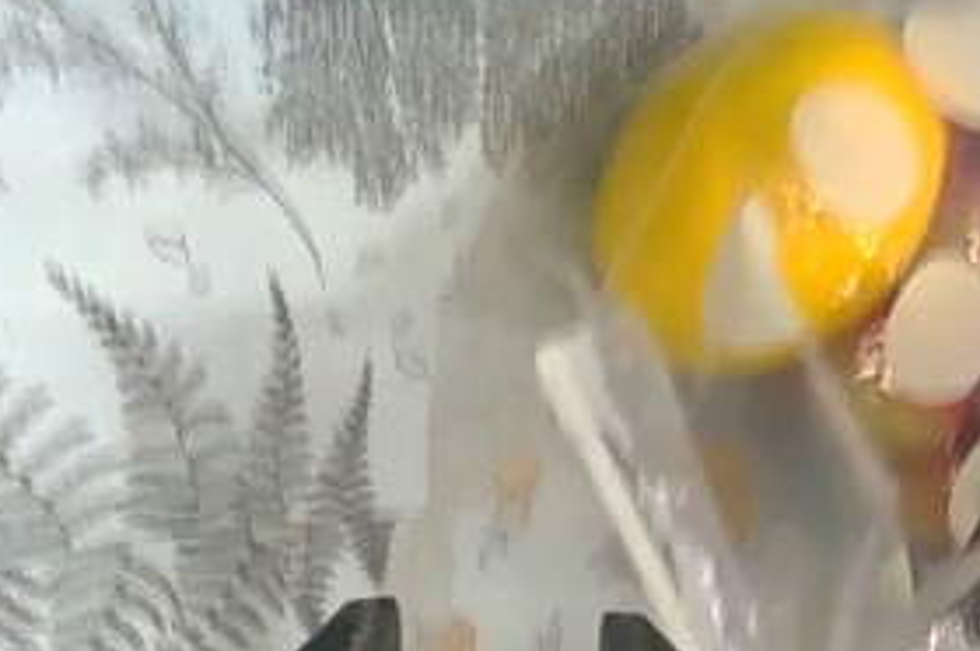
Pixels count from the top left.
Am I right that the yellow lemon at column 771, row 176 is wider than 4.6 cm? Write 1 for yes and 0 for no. 1
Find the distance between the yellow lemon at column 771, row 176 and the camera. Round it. 26 cm
